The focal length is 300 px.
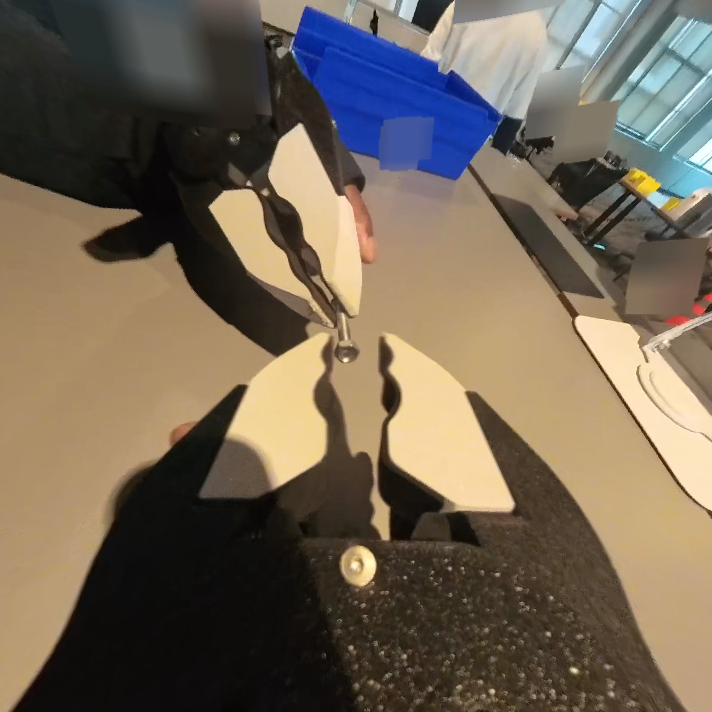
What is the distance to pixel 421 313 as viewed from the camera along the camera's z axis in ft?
0.962

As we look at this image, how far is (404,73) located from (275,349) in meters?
0.619

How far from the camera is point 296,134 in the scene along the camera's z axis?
143mm

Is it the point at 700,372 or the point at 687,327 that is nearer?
the point at 687,327

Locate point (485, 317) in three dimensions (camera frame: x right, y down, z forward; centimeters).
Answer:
(14.1, -4.1, 32.3)

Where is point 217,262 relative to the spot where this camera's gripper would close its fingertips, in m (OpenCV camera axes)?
(-0.114, -0.066, 0.103)

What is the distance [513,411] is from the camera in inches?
10.15

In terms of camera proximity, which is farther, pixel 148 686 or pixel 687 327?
pixel 687 327

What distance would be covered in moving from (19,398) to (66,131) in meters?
0.194

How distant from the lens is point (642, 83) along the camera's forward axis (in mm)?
4798

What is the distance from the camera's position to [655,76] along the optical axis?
15.431 ft

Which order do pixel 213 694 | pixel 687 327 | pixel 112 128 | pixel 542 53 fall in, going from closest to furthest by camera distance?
1. pixel 213 694
2. pixel 112 128
3. pixel 687 327
4. pixel 542 53

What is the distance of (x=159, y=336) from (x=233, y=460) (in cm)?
16.4

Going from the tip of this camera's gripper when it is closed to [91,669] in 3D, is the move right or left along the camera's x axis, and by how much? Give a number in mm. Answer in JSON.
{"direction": "left", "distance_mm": 34}

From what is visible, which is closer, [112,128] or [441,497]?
[441,497]

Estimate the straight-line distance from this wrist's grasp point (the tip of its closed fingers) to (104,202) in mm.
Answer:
254

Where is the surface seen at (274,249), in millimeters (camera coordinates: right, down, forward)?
(-41, -54, 151)

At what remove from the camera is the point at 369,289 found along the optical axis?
28.9 cm

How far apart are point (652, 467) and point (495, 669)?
0.352 metres

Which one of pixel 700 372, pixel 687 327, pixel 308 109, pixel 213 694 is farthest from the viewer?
pixel 700 372

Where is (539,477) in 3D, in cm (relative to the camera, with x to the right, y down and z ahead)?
(4.1, 2.7, 6.7)

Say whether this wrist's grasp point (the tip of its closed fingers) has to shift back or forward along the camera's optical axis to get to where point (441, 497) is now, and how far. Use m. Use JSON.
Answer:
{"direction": "back", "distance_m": 0.080}

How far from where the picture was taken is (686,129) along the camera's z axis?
184.11 inches

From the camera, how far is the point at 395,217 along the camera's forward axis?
38.7 centimetres

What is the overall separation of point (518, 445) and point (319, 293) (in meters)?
0.112

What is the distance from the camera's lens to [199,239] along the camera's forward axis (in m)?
0.255

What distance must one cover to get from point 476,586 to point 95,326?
232 mm
